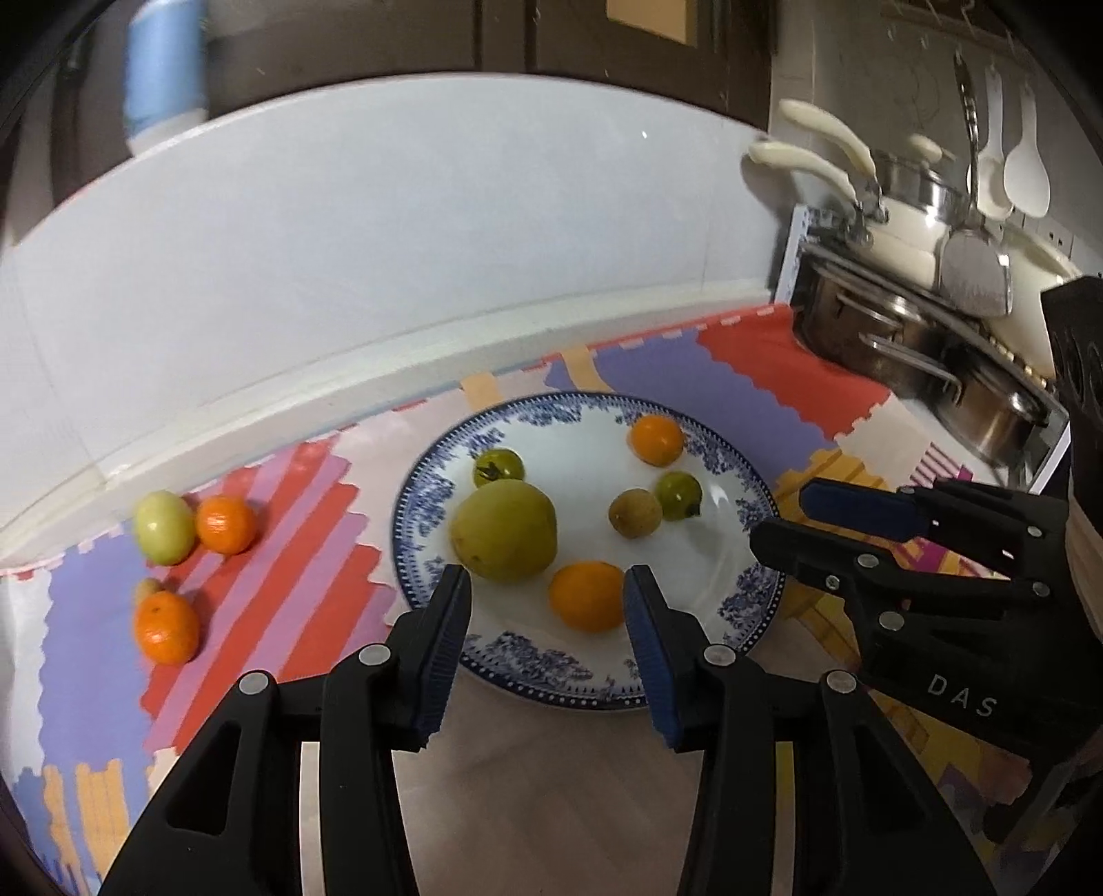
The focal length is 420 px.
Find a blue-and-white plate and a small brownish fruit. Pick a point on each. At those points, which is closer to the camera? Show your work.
Blue-and-white plate: pixel (755, 593), depth ~ 18.5 cm
Small brownish fruit: pixel (635, 512), depth ~ 21.0 cm
Compare the depths: 18.5 < 21.0
Closer: blue-and-white plate
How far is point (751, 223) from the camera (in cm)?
37.6
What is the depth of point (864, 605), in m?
0.083
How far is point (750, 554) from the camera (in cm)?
20.5
